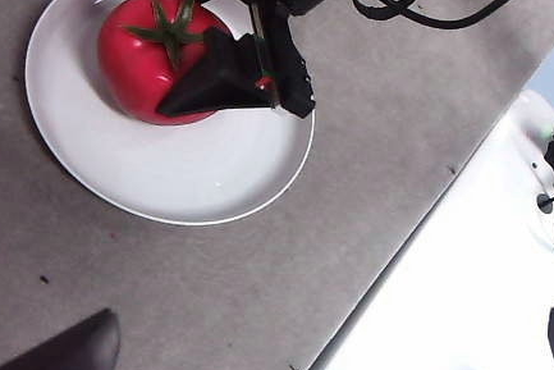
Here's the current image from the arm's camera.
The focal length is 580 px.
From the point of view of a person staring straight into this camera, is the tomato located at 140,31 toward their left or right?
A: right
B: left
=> A: right
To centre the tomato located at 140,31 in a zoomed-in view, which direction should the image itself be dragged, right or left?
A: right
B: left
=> A: right
